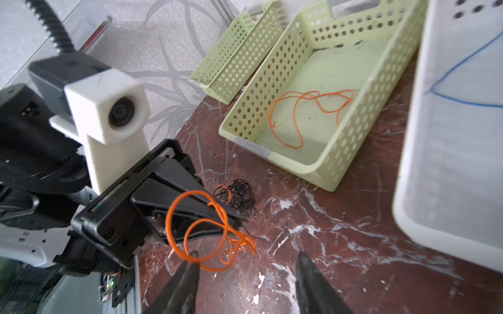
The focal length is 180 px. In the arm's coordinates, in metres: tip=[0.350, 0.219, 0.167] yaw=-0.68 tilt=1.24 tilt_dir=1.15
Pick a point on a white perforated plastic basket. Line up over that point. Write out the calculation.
White perforated plastic basket: at (448, 202)
Where the gripper would land: (328, 285)
Error right in the picture ≈ 0.128 m
Error up in the picture ≈ 0.053 m
Picture right, in the arm's axes = (cos(yaw), sin(yaw)) = (cos(-0.68), sin(-0.68)) = (0.778, -0.629)
Picture up, in the arm's axes = (-sin(yaw), cos(yaw)) = (0.629, 0.778)
Move = error right * picture right + error up * picture up = 0.128 * (0.778, -0.629) + 0.053 * (0.629, 0.778) = (0.133, -0.039) m
Goal = tip + move = (0.350, 0.219) + (0.133, -0.039) = (0.483, 0.180) m
Length of the move = sqrt(0.133^2 + (-0.039)^2) = 0.139 m
Already lined up (within 0.02 m)? 0.139 >= 0.02, so no
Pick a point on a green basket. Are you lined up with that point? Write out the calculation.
Green basket: at (353, 51)
Where the gripper would land: (328, 285)
Error right in the picture ≈ 0.147 m
Error up in the picture ≈ 0.327 m
Picture right, in the arm's axes = (cos(yaw), sin(yaw)) = (cos(-0.68), sin(-0.68)) = (0.778, -0.629)
Picture up, in the arm's axes = (-sin(yaw), cos(yaw)) = (0.629, 0.778)
Move = error right * picture right + error up * picture up = 0.147 * (0.778, -0.629) + 0.327 * (0.629, 0.778) = (0.320, 0.162) m
Goal = tip + move = (0.350, 0.219) + (0.320, 0.162) = (0.670, 0.381) m
Length of the move = sqrt(0.320^2 + 0.162^2) = 0.359 m
Lined up (within 0.02 m)? 0.359 >= 0.02, so no
